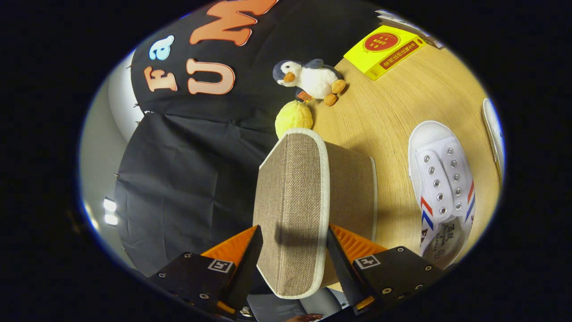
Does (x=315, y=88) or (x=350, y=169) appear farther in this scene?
(x=315, y=88)

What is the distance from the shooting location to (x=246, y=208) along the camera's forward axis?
90.7 cm

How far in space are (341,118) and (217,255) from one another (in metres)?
0.412

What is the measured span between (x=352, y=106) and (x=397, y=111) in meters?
0.141

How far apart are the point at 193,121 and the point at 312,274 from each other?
115.5 centimetres

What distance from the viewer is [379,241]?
0.612 feet

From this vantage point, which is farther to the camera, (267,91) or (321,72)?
(267,91)

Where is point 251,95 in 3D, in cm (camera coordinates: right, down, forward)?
(-22.4, -46.7, 73.3)

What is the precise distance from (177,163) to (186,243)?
637 mm

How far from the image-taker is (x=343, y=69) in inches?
14.02

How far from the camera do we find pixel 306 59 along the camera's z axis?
17.96 inches

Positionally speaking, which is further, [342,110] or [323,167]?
[342,110]

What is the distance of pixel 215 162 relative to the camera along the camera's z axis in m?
0.902

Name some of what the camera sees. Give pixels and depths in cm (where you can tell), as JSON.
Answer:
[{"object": "bench", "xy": [384, 120], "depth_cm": 23.3}, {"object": "storage box", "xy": [353, 188], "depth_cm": 19.5}, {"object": "white shoe", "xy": [442, 192]}, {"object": "yellow ball", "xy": [293, 117], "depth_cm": 44.5}, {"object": "yellow book", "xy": [384, 50]}, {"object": "toy penguin", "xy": [310, 80], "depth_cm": 34.4}]

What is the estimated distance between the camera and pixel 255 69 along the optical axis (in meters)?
0.533

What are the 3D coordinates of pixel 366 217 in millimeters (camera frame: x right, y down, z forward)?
(117, 90, 195)

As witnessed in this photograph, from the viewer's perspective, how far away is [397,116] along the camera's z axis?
204 millimetres

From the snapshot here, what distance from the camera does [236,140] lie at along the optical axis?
0.958 meters
